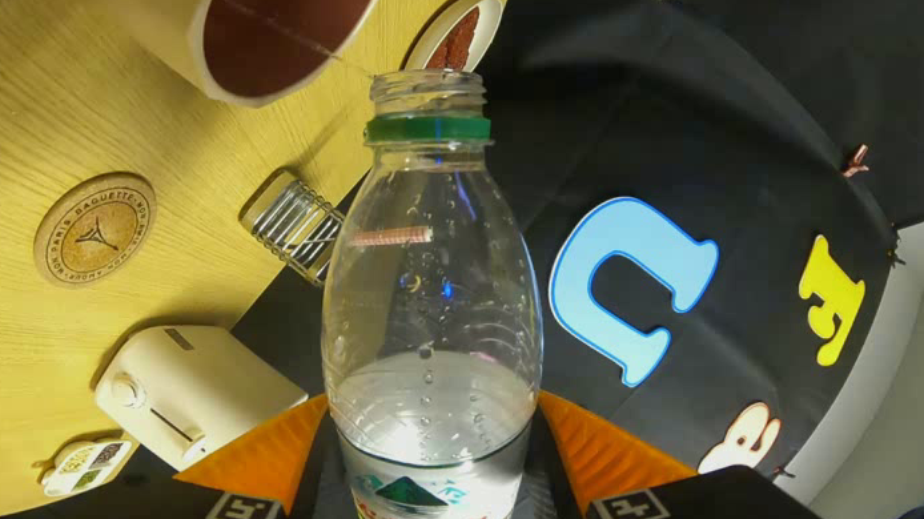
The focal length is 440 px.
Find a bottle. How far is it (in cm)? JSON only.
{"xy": [430, 300], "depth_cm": 9.6}
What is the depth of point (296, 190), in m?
0.394
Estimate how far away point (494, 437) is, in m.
0.098
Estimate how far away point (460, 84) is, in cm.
10.0
